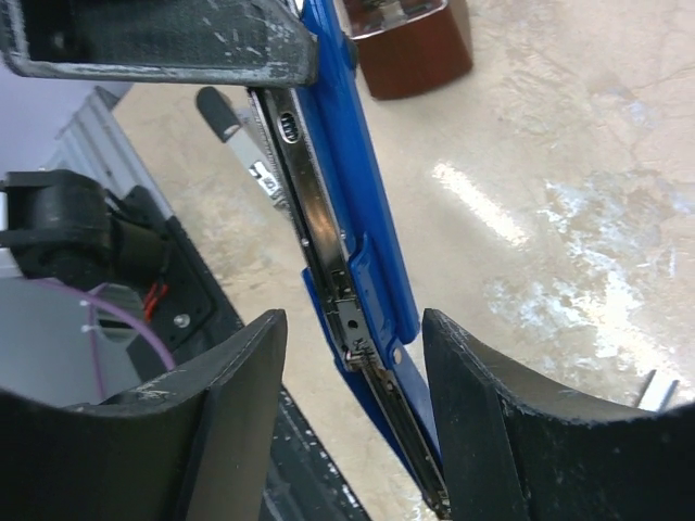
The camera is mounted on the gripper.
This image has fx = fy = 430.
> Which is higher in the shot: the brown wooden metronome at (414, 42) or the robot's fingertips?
In the shot, the brown wooden metronome at (414, 42) appears higher than the robot's fingertips.
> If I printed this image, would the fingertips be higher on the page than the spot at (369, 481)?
Yes.
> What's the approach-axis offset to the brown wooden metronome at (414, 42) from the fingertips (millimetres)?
About 259 mm.
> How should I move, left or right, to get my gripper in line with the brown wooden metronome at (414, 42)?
Right, that's it.
